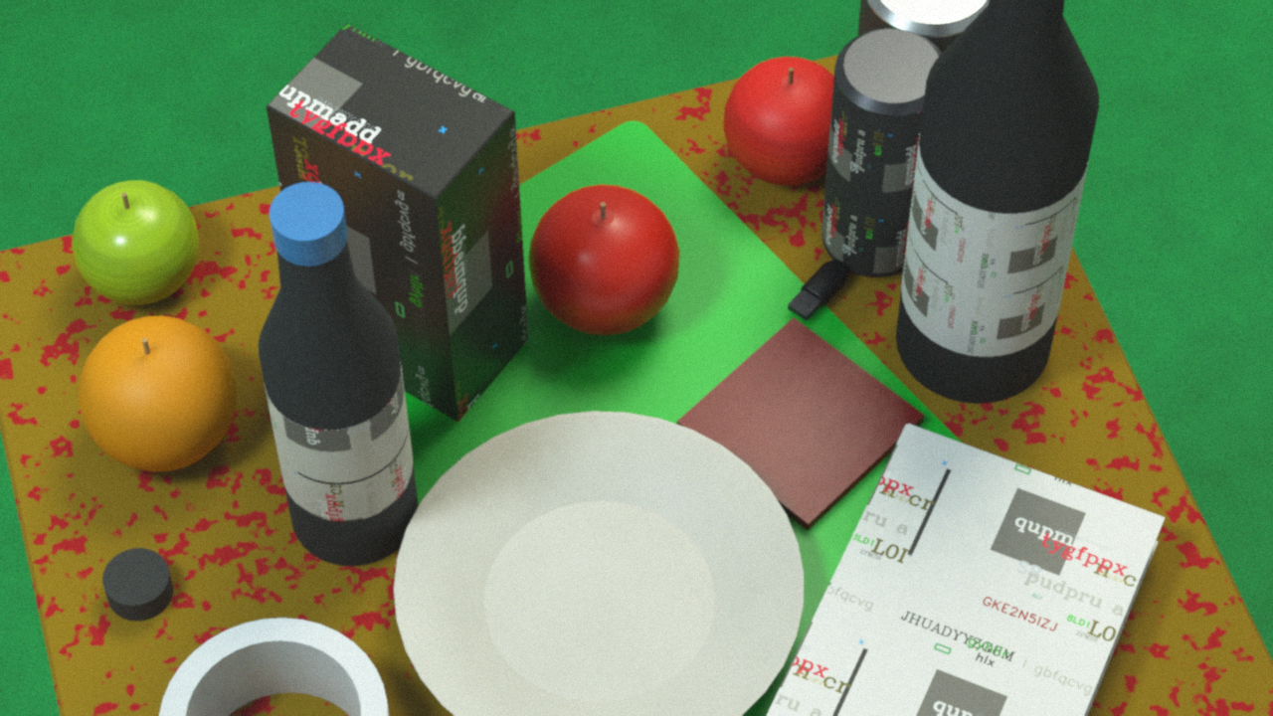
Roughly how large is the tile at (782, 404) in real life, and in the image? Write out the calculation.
True size ≈ 8.4 cm
Edges: (737, 367), (866, 473)
Size in pixels = sqrt((866 - 737)^2 + (473 - 367)^2) = 167 px
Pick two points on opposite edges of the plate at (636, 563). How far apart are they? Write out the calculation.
True size ≈ 18.5 cm
Edges: (397, 563), (801, 563)
Size in pixels = 801 - 397 = 404 px
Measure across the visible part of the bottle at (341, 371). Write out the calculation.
True size ≈ 5.9 cm
Edges: (264, 386), (400, 361)
Size in pixels = sqrt((400 - 264)^2 + (386 - 361)^2) = 138 px
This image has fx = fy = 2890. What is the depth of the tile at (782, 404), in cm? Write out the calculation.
Distance = focal length * true size / size in pixels = 2890 * 8.4 / 167 = 145.4 cm
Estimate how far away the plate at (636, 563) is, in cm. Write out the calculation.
Distance = focal length * true size / size in pixels = 2890 * 18.5 / 404 = 132.3 cm
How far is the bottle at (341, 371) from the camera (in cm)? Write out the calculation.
Distance = focal length * true size / size in pixels = 2890 * 5.9 / 138 = 123.6 cm
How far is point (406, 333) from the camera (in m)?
1.353
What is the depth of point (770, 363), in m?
1.400
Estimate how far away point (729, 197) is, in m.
1.468
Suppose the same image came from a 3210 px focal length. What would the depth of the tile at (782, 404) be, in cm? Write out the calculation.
Distance = focal length * true size / size in pixels = 3210 * 8.4 / 167 = 161.5 cm
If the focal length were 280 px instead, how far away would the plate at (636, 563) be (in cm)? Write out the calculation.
Distance = focal length * true size / size in pixels = 280 * 18.5 / 404 = 12.8 cm
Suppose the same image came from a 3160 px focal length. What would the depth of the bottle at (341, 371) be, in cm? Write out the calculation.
Distance = focal length * true size / size in pixels = 3160 * 5.9 / 138 = 135.1 cm
